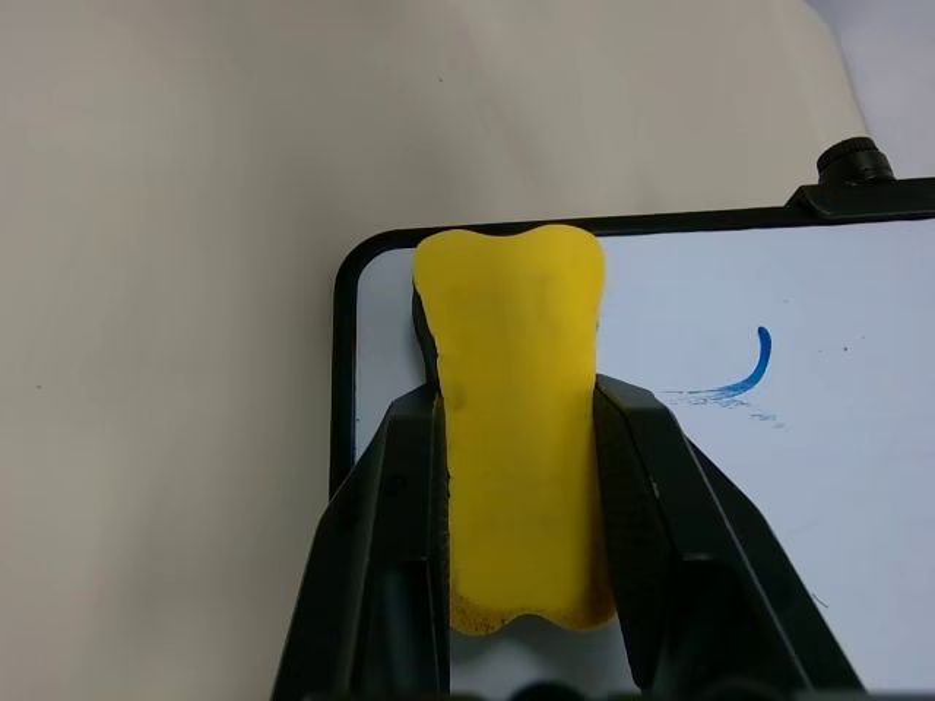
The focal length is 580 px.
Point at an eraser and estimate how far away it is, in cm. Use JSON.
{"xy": [510, 364], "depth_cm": 9.4}
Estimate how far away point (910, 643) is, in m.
0.09
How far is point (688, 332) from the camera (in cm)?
11.3
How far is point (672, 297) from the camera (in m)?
0.12
